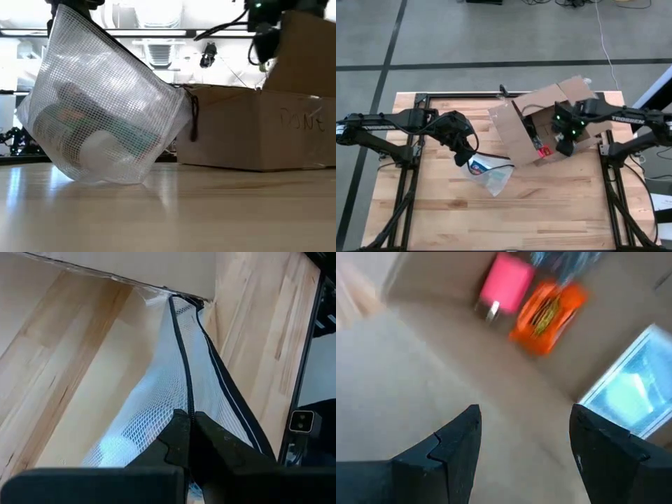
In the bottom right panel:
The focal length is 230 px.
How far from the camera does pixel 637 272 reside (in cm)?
19.4

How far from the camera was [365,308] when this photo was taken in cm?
28.3

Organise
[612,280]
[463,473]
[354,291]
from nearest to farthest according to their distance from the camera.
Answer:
[463,473] < [612,280] < [354,291]

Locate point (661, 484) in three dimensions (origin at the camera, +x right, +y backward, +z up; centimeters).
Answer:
(3.5, -4.9, -2.4)

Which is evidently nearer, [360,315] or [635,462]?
[635,462]

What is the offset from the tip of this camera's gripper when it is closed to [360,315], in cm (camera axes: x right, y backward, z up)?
(-19.4, -17.9, 9.7)

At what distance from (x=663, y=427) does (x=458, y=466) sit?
0.23 metres

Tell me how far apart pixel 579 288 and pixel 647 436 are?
0.16 m

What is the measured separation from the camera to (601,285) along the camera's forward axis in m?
0.20

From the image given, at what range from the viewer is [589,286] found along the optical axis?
0.685 ft

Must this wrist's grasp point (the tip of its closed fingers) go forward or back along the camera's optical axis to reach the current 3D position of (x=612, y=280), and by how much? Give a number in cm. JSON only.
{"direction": "forward", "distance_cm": 9.3}

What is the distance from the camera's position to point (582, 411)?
93 millimetres

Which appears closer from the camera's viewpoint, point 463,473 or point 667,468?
point 667,468

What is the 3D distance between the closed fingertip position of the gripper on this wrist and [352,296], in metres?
0.29

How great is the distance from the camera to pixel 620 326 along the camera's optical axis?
0.21 meters

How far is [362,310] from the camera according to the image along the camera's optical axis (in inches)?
11.24

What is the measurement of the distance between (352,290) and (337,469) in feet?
1.05

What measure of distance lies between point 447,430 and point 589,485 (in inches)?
2.19

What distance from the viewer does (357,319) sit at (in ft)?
0.95

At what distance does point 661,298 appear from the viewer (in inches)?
7.63

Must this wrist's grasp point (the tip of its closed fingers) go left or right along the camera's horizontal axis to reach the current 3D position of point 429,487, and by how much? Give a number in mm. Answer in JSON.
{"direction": "left", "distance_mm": 29}

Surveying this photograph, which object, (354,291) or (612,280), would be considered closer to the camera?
(612,280)

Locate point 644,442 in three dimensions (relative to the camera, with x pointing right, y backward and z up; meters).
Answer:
(0.043, -0.069, -0.020)

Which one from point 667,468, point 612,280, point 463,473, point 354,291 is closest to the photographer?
point 667,468

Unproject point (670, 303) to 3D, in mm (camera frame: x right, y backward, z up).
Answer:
(144, -193, 65)

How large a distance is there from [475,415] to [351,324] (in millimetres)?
291
